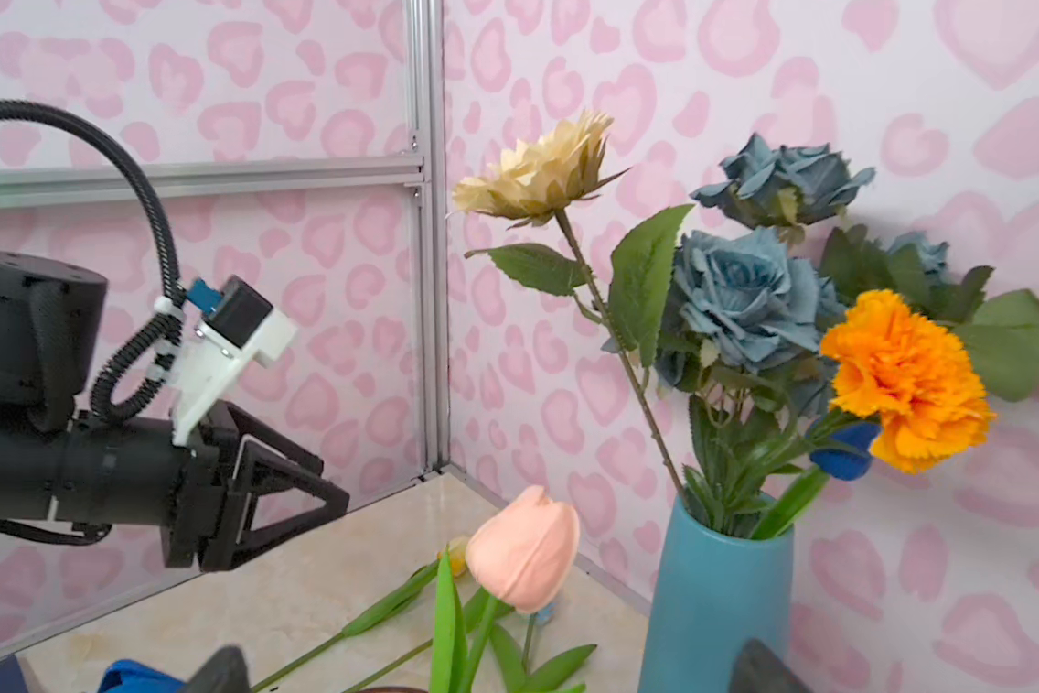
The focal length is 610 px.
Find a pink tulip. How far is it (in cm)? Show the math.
Location: (523, 544)
Endpoints: (487, 521), (567, 573)
Size in pixels = sqrt((567 - 487)^2 + (573 - 521)^2) = 95 px
Actual size ≈ 3.5 cm
Distance = focal length * actual size / size in pixels = 610 * 3.5 / 95 = 22.5 cm
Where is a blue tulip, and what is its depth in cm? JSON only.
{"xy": [840, 464], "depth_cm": 32.5}
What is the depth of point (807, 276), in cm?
34.5
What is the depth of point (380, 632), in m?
0.591
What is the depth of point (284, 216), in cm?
72.8
